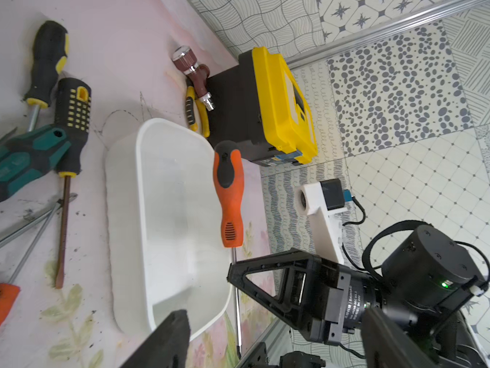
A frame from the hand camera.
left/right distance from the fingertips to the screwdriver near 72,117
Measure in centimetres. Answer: The left-right offset of the screwdriver near 72,117 with respect to the end effector is 19.8cm to the left.
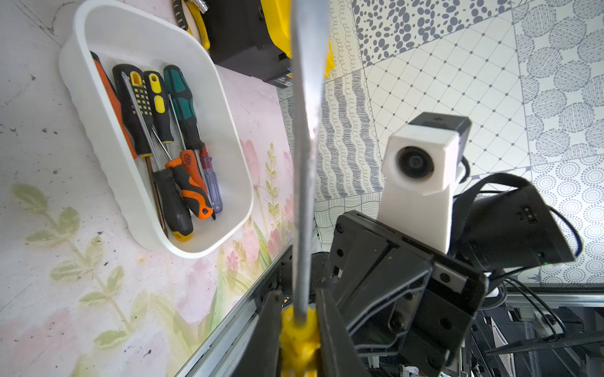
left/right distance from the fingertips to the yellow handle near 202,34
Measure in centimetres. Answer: The left-right offset of the yellow handle near 202,34 with respect to the end effector is 16.8cm to the left.
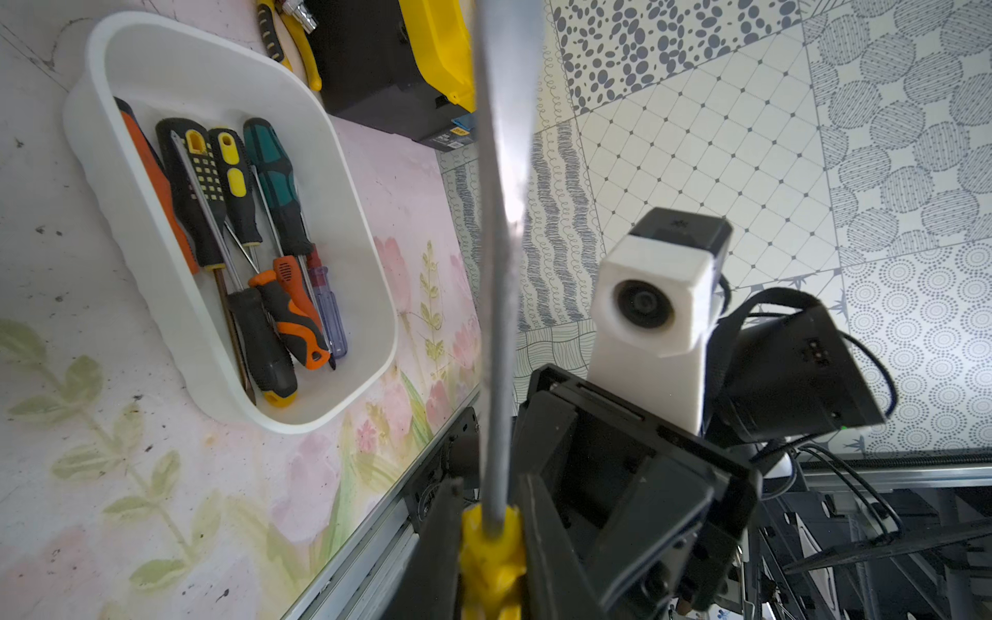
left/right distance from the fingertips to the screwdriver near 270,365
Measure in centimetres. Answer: The left-right offset of the screwdriver near 270,365 with respect to the end effector is 16.3cm to the left.
